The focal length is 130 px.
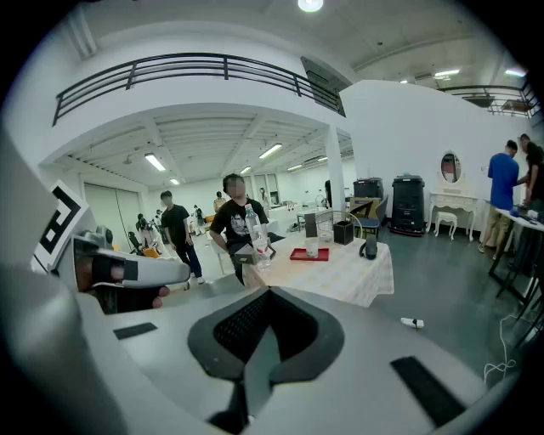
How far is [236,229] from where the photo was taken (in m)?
1.200

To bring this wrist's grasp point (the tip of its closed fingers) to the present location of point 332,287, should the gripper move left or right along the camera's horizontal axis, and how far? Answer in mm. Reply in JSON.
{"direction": "right", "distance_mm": 216}

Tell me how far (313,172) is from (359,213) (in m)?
3.896

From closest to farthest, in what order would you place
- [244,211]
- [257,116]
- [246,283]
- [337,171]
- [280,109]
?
[246,283]
[244,211]
[280,109]
[257,116]
[337,171]

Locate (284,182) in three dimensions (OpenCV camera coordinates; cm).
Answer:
(48.3, -164.3, 530.8)

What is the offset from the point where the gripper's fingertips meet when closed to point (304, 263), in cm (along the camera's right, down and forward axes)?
(15.7, 15.1, 47.6)

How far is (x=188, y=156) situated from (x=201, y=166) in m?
1.012

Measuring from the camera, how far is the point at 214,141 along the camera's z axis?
2.673 meters

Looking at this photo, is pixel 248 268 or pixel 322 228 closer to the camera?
pixel 248 268

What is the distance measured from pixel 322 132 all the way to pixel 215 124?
239.3cm

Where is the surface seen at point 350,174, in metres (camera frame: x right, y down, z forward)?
(3.086, -1.842, 4.490)

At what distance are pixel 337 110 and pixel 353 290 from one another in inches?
173.62

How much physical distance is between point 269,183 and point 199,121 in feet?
11.742

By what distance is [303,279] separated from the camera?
1.554 ft

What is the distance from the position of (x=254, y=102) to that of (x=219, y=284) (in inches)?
106.57

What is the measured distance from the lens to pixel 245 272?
760 mm

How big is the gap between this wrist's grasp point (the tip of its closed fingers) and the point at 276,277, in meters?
0.457

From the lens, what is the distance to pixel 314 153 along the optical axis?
459.9 centimetres

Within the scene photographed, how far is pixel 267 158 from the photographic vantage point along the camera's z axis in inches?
180.01

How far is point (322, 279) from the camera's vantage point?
1.484ft

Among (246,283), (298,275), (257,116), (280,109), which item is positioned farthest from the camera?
(257,116)

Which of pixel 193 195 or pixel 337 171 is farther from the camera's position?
pixel 193 195

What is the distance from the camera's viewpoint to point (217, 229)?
1.141 m

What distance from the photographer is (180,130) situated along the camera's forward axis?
1.830 metres

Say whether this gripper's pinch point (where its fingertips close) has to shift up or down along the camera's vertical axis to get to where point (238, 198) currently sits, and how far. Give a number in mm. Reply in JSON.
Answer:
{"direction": "up", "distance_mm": 270}

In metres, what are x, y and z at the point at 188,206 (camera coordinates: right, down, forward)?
(-3.362, -0.590, 4.545)

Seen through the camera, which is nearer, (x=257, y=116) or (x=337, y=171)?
(x=257, y=116)
